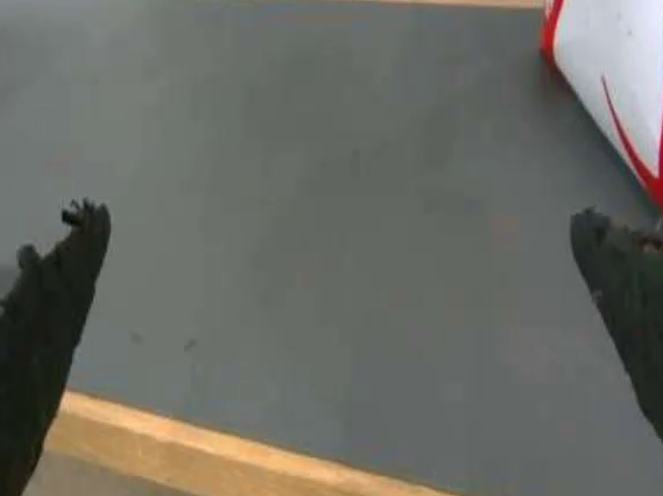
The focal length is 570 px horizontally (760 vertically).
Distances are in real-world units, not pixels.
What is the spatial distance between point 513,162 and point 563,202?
0.038 meters

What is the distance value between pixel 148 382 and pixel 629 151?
0.831 feet

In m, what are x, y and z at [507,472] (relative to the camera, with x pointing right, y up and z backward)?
(0.061, -0.059, -0.205)

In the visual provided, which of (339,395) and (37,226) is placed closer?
(339,395)

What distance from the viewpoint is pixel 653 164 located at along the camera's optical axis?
279 millimetres

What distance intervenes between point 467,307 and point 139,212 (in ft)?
0.603

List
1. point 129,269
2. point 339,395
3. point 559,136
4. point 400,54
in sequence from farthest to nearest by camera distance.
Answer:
point 400,54, point 559,136, point 129,269, point 339,395

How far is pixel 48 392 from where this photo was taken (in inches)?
4.03

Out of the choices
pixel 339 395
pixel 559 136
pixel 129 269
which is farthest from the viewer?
pixel 559 136

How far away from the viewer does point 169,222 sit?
12.20 inches

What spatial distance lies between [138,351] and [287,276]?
0.244 ft

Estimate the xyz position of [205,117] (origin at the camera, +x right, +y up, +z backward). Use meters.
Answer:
(-0.089, 0.070, -0.391)

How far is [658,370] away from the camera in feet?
0.352

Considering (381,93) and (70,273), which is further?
(381,93)

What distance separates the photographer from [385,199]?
319 millimetres

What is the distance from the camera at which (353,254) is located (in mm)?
287

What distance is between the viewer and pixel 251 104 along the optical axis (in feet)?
1.321

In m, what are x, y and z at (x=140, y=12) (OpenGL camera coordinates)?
(-0.188, 0.175, -0.540)

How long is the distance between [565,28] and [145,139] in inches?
10.70

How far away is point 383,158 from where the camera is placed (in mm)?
348

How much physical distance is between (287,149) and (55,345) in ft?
0.859

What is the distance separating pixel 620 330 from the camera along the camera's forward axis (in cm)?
11.7
